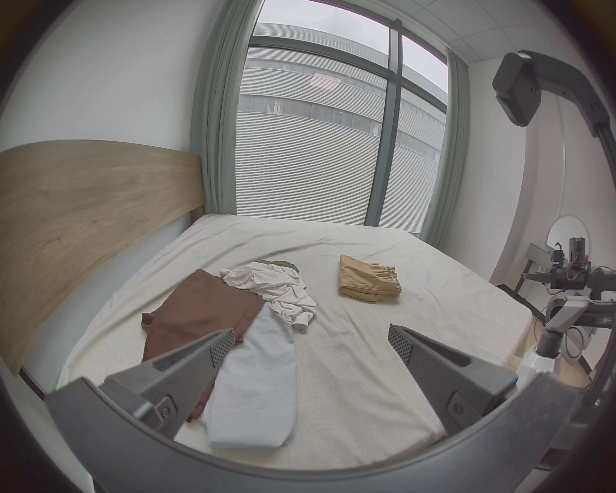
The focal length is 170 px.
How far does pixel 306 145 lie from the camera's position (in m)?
1.31

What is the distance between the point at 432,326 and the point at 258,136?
1631 millimetres

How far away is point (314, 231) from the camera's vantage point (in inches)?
45.49

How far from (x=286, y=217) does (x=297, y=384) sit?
53.62 inches

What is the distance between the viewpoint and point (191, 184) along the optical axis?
0.95m

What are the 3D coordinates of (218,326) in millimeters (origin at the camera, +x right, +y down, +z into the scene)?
(-190, 169, 307)

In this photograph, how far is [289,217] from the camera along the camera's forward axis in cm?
151.2

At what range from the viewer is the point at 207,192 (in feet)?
3.81

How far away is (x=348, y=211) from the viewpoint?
1629 millimetres

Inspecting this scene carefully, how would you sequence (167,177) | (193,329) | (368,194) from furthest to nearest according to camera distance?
(368,194), (167,177), (193,329)

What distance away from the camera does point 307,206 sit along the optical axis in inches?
59.73

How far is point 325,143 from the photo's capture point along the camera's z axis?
1332 millimetres

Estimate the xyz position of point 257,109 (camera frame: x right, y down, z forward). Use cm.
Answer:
(-41.4, -114.5, 110.7)

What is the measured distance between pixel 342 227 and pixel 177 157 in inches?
50.21

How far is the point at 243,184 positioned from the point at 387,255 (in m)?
1.25

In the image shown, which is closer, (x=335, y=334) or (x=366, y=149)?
(x=335, y=334)

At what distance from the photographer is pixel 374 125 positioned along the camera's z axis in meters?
1.34

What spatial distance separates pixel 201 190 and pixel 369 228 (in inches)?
58.79

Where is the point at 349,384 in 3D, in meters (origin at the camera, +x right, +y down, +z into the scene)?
(0.089, 0.289, 0.280)

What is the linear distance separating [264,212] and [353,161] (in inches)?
38.35

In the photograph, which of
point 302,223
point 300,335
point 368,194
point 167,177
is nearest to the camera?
point 300,335

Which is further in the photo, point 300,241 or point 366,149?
point 366,149
